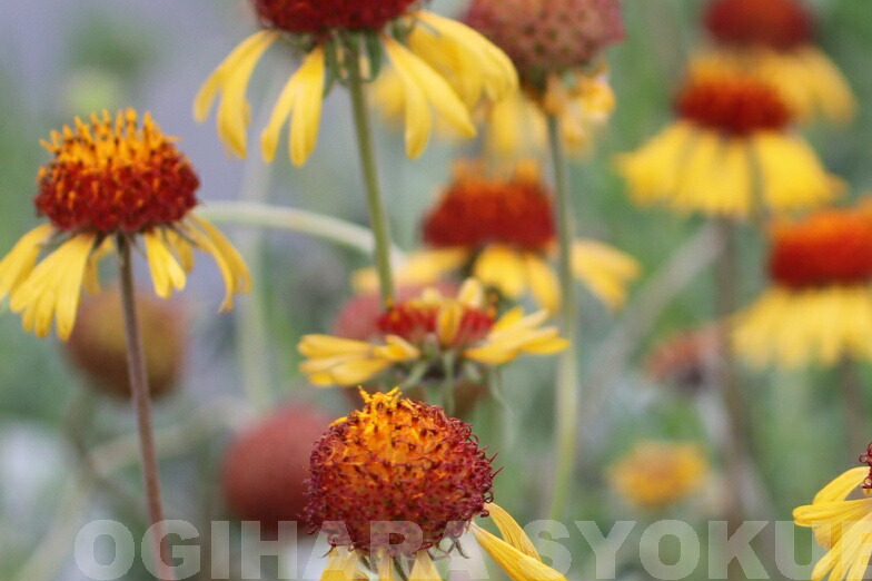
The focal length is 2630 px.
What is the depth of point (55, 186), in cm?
31.3
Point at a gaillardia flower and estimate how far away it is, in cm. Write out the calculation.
Position in the image: (353, 29)
Endpoints: (256, 12), (513, 66)
Apparent size = sqrt((513 - 256)**2 + (66 - 12)**2) = 263 px
Real size ~ 3.2 cm
Depth = focal length * real size / apparent size = 2630 * 3.2 / 263 = 32.0 cm
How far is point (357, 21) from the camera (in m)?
0.317
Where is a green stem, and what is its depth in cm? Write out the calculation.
Position in the image: (369, 175)
Endpoints: (352, 46), (392, 305)
Apparent size = sqrt((392 - 352)**2 + (305 - 46)**2) = 262 px
Real size ~ 3.2 cm
Depth = focal length * real size / apparent size = 2630 * 3.2 / 262 = 32.1 cm
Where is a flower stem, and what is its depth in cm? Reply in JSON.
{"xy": [156, 520], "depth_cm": 30.5}
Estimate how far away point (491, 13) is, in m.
0.355
